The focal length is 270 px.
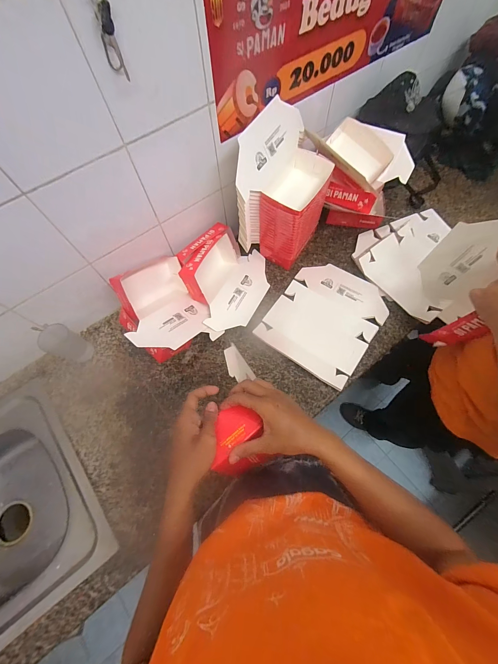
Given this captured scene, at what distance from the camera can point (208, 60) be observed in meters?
0.504

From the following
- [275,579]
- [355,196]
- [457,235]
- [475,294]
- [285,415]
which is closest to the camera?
[275,579]

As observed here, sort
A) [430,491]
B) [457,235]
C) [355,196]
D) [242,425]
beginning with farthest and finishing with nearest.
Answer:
[430,491]
[355,196]
[457,235]
[242,425]

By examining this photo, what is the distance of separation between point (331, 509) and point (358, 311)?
1.800 ft

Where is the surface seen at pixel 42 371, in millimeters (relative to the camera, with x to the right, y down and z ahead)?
(-600, 115, 778)

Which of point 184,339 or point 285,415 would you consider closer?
point 285,415

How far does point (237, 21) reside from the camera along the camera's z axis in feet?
1.600

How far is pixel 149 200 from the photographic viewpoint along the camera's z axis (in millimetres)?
639

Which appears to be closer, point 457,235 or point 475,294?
point 475,294

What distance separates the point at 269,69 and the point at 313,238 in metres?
0.455

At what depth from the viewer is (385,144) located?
0.755 meters

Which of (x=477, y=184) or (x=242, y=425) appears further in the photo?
(x=477, y=184)

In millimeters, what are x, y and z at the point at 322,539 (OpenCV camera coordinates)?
(91, 258, 332)

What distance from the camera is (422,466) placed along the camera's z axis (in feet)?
4.421

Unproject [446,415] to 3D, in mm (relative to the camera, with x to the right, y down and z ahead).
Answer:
(468, 199, 635)

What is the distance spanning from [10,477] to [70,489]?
308 millimetres

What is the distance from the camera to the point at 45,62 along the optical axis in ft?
1.251

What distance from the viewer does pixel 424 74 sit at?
38.02 inches

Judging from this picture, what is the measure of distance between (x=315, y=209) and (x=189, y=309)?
459 millimetres

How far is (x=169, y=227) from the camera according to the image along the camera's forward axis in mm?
739

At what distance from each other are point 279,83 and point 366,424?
1.496m

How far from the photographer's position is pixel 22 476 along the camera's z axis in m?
0.817

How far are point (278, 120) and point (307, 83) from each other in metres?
0.165
